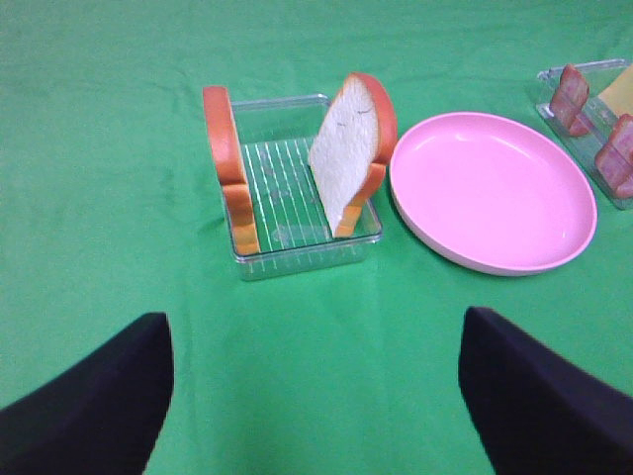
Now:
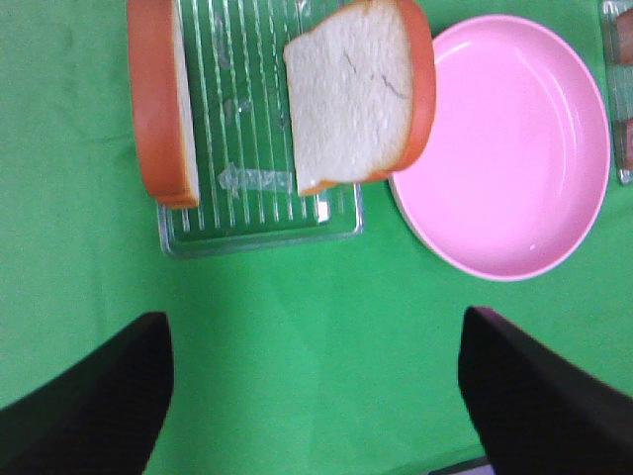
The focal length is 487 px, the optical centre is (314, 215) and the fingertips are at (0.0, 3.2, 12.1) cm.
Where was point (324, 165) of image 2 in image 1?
[343, 196]
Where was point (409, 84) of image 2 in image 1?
[371, 100]
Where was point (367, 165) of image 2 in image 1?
[365, 166]
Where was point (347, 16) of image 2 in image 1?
[334, 105]
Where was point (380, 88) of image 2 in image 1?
[358, 118]
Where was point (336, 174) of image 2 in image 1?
[351, 193]
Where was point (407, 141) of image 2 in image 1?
[379, 128]
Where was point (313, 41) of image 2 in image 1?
[320, 135]
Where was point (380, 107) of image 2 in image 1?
[361, 128]
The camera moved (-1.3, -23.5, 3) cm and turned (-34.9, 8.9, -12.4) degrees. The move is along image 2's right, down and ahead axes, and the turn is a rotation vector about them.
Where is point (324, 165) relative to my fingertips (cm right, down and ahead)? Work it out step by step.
In image 1: (343, 196)
Lens distortion: small
Without the rotation = (343, 196) rotated by (34.9, -8.9, 12.4) degrees = (306, -152)
Shift in y = -152 - 165 = -317 px
Pixels from centre = -152 - 215 = -367 px
Depth = (focal length × move down - pixels from centre × move ahead) / shift = (487 × (-23.5) - (-367) × 3) / (-317) = (-11444.5 - (-1101)) / (-317) = -10343.5 / (-317) = 32.6 cm
Right of the camera = (x - centre x) × depth / focal length = (324 - 314) × 32.6 / 487 = 0.7 cm
Down from the camera = (y - centre y) × depth / focal length = (165 - 215) × 32.6 / 487 = -3.3 cm
From the fingertips = (right, down, depth) - fingertips = (0.7, -3.3, 32.6) - (0.0, 3.2, 12.1) = (0.7, -6.5, 20.5) cm
Would the fingertips close on that exact spot? no
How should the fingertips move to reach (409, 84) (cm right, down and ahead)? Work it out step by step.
In image 1: (371, 100)
Lens distortion: small
Without the rotation = (371, 100) rotated by (34.9, -8.9, 12.4) degrees = (377, -305)
Shift in y = -305 - 84 = -389 px
Pixels from centre = -305 - 215 = -520 px
Depth = (focal length × move down - pixels from centre × move ahead) / shift = (487 × (-23.5) - (-520) × 3) / (-389) = (-11444.5 - (-1560)) / (-389) = -9884.5 / (-389) = 25.4 cm
Right of the camera = (x - centre x) × depth / focal length = (409 - 314) × 25.4 / 487 = 5.0 cm
Down from the camera = (y - centre y) × depth / focal length = (84 - 215) × 25.4 / 487 = -6.8 cm
From the fingertips = (right, down, depth) - fingertips = (5.0, -6.8, 25.4) - (0.0, 3.2, 12.1) = (5.0, -10.0, 13.3) cm
Would the fingertips close on that exact spot? no
